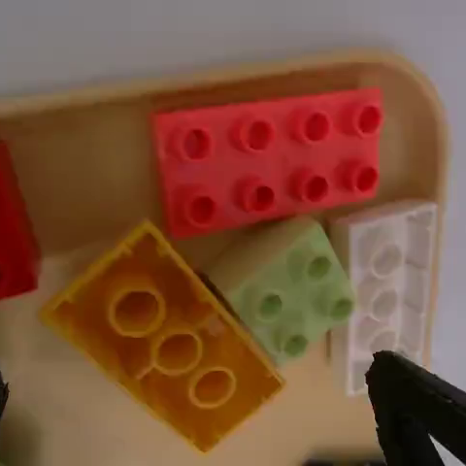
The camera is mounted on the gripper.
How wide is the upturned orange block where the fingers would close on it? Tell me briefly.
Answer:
About 3.2 centimetres.
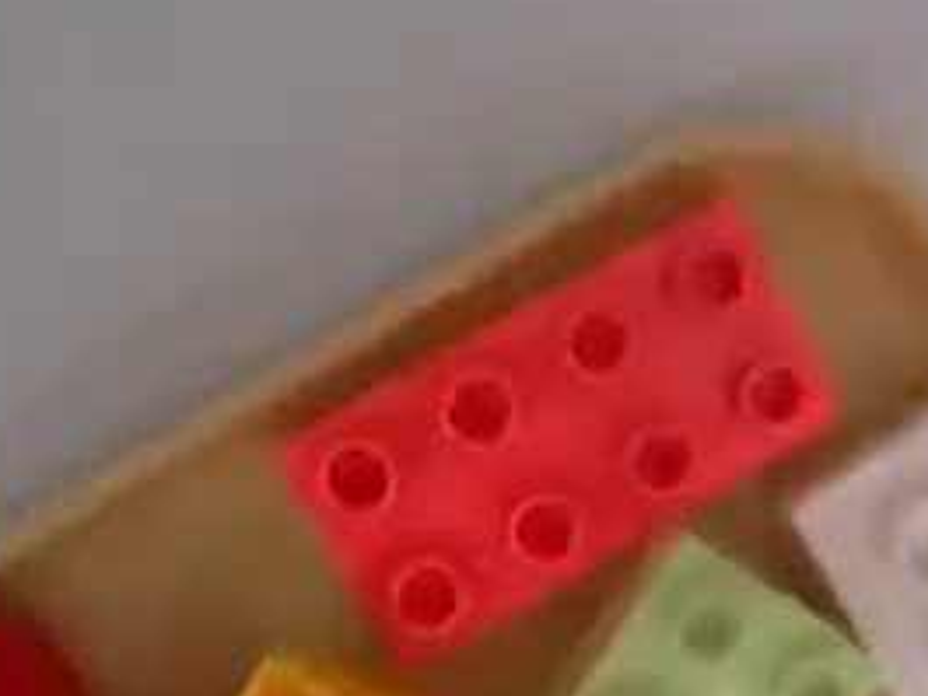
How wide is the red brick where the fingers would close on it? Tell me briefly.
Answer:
About 3.1 centimetres.
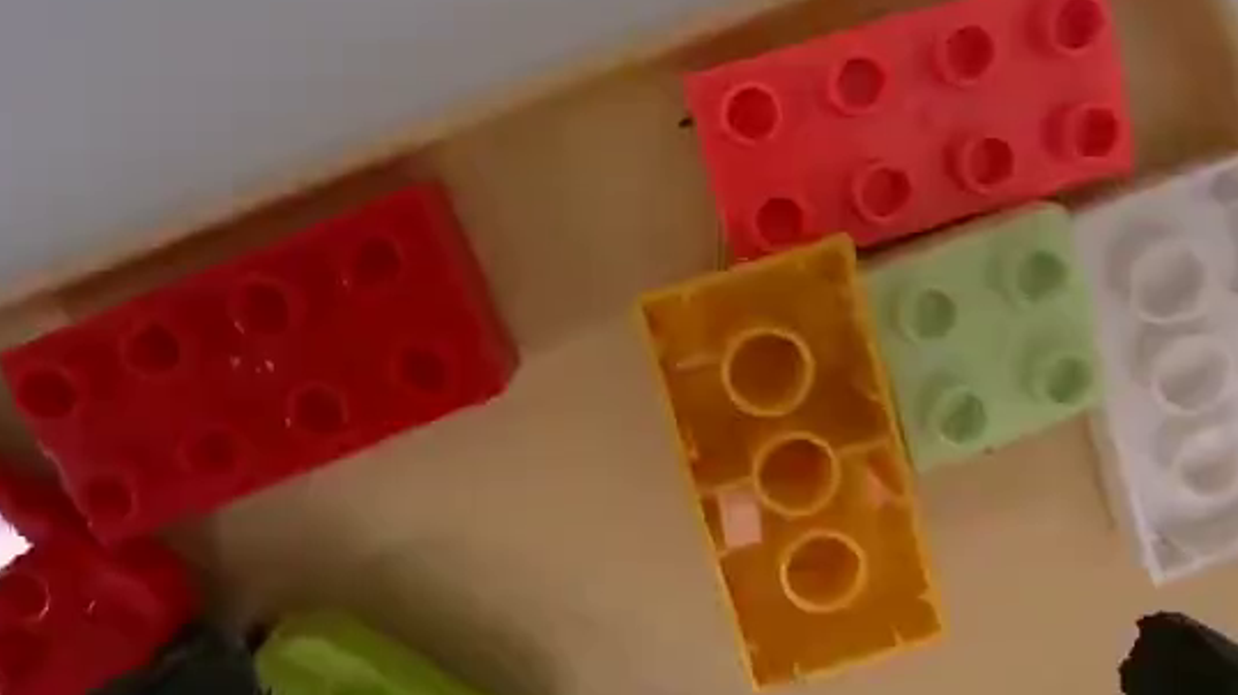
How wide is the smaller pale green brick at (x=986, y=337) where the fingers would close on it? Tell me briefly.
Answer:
About 3.2 centimetres.
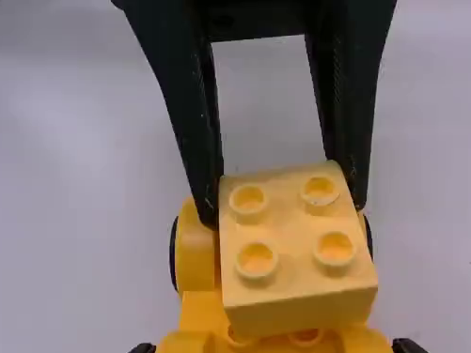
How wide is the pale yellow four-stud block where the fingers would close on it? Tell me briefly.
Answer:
About 3.3 centimetres.
